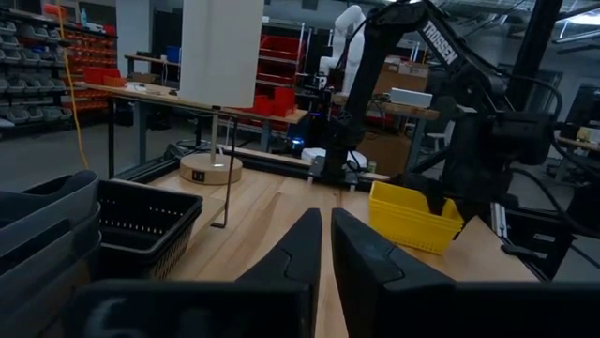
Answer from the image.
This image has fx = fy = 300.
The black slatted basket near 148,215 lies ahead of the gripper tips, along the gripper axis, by 19.6 centimetres.
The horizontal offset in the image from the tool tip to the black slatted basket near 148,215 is 17.8 centimetres to the left.
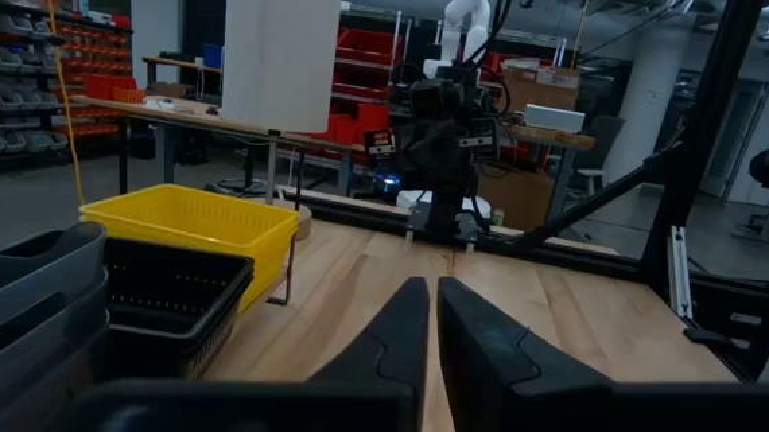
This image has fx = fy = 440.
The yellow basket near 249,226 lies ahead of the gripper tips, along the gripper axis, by 36.5 centimetres.
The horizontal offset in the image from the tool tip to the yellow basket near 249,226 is 17.9 centimetres to the left.
